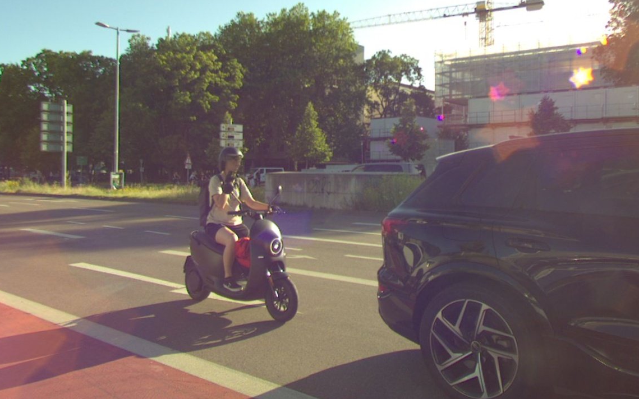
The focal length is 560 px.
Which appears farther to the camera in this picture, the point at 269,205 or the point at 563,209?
the point at 269,205

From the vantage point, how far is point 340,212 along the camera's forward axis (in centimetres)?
1642

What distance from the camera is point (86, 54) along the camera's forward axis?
7761cm

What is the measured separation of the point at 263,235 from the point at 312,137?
3536cm

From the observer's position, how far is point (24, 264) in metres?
9.00

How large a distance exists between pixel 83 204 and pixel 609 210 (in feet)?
79.2

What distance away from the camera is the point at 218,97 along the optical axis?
68.1m

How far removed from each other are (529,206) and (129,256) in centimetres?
799

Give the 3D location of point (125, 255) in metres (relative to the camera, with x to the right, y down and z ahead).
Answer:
(-3.34, 0.93, 9.85)

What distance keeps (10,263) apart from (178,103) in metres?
52.3

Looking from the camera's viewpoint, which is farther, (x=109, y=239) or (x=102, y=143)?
(x=102, y=143)

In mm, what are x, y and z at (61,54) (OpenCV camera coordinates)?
(-34510, -19021, 74832)

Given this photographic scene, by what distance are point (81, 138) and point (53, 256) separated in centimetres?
6955

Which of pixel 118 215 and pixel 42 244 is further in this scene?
pixel 118 215

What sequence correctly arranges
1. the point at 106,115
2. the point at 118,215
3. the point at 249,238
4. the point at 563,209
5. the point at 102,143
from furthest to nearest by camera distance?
the point at 106,115 > the point at 102,143 > the point at 118,215 > the point at 249,238 > the point at 563,209

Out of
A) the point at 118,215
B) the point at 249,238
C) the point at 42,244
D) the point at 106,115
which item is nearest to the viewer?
the point at 249,238

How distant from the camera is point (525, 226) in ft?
10.4

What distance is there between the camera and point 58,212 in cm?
2029

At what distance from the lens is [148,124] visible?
59543 millimetres

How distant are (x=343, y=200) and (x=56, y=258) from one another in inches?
340

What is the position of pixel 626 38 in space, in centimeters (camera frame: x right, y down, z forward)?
(3205, -1641, 5669)

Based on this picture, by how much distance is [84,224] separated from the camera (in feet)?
50.8

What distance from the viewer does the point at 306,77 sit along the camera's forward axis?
258 ft
